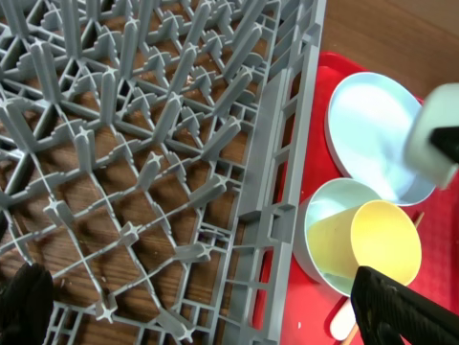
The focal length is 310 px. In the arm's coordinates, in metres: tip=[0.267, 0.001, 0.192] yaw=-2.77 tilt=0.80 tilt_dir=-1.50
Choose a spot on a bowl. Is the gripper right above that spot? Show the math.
Bowl: at (372, 110)
Going straight down, the gripper lands at: (135, 274)
Offset right in the image ≈ 0.306 m
Offset up in the image ≈ 0.215 m
Image right, in the arm's axes = (cos(yaw), sin(yaw)) = (cos(-2.77), sin(-2.77)) = (-0.932, -0.363)
Image up, in the arm's axes = (-sin(yaw), cos(yaw)) = (0.363, -0.932)
Move = offset right * image right + offset up * image up = 0.306 * (-0.932, -0.363) + 0.215 * (0.363, -0.932) = (-0.207, -0.311) m
Goal = tip + move = (0.267, 0.001) + (-0.207, -0.311) = (0.060, -0.310) m
Distance to move = sqrt((-0.207)^2 + (-0.311)^2) = 0.374 m
Lined up (within 0.02 m)? 0.374 >= 0.02, so no
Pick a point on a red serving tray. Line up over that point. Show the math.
Red serving tray: at (447, 282)
Going straight down, the gripper lands at: (135, 274)
Offset right in the image ≈ 0.392 m
Offset up in the image ≈ -0.009 m
Image right, in the arm's axes = (cos(yaw), sin(yaw)) = (cos(-2.77), sin(-2.77)) = (-0.932, -0.363)
Image up, in the arm's axes = (-sin(yaw), cos(yaw)) = (0.363, -0.932)
Move = offset right * image right + offset up * image up = 0.392 * (-0.932, -0.363) + (-0.009) * (0.363, -0.932) = (-0.369, -0.134) m
Goal = tip + move = (0.267, 0.001) + (-0.369, -0.134) = (-0.102, -0.133) m
Distance to move = sqrt((-0.369)^2 + (-0.134)^2) = 0.393 m
Lined up before the move (within 0.02 m)? 0.393 >= 0.02, so no
